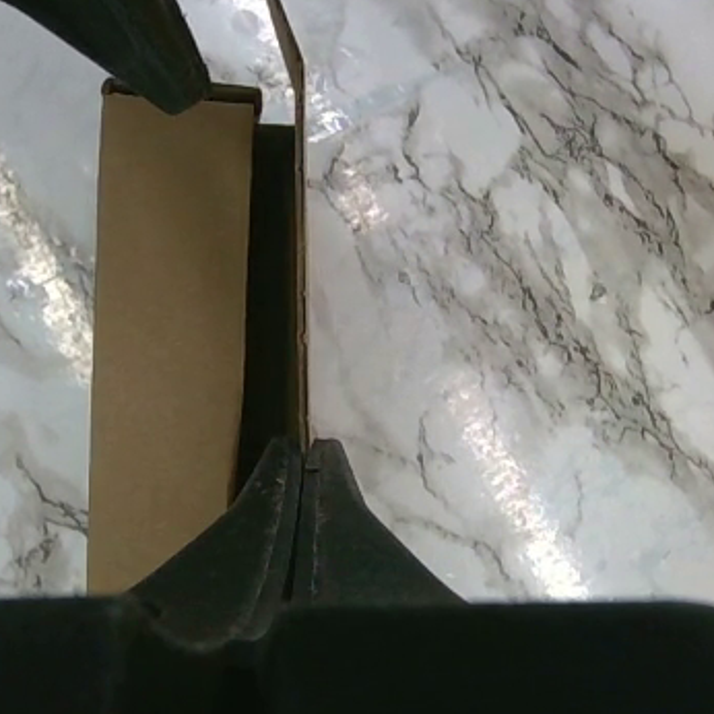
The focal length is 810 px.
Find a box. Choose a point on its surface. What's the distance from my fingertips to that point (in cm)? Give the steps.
Where the fingertips would meet: pixel (308, 456), depth ≈ 14.9 cm
Box: pixel (201, 339), depth ≈ 15.7 cm
Forward = object depth - fingertip depth = 15.7 - 14.9 = 0.8 cm
Right of the fingertips ≈ -2.1 cm
Down from the fingertips ≈ -2.1 cm
Distance = sqrt(forward^2 + right^2 + down^2) = sqrt(0.8^2 + (-2.1)^2 + (-2.1)^2) = 3.1 cm
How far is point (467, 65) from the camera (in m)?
0.290
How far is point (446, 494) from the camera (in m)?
0.293
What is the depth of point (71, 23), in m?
0.120
